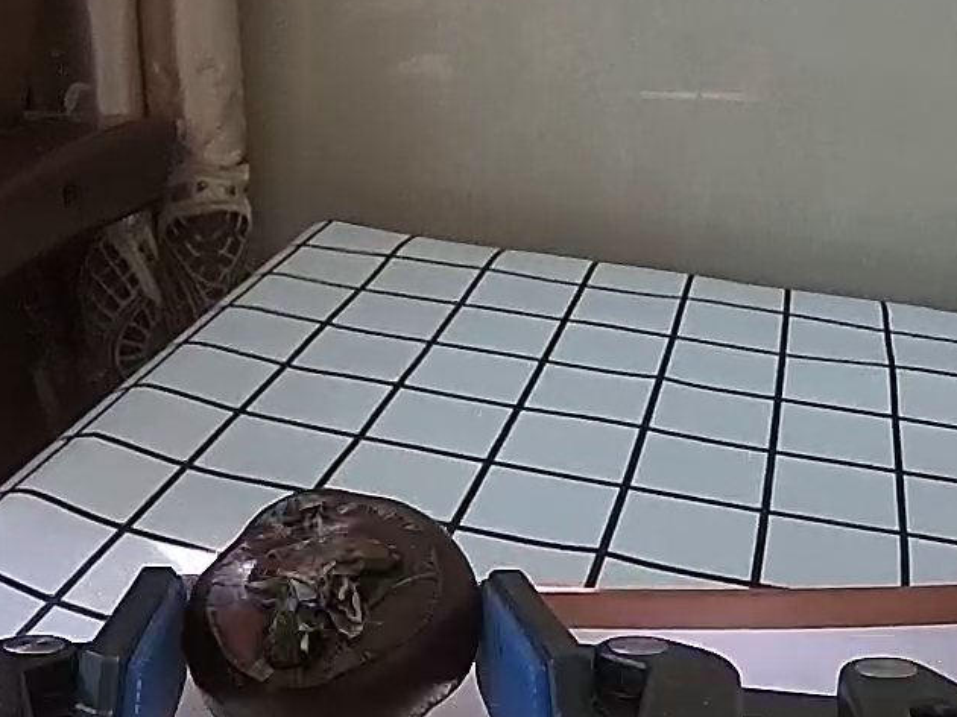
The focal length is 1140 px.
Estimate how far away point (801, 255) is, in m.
0.521
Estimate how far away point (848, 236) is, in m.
0.508
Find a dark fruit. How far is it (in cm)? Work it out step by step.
Location: (331, 628)
Edges: (213, 711), (447, 535)
Size in pixels = sqrt((447 - 213)**2 + (711 - 535)**2) = 293 px
Actual size ~ 3.7 cm
Depth = focal length * actual size / size in pixels = 1140 * 3.7 / 293 = 14.4 cm
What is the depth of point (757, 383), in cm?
41.8
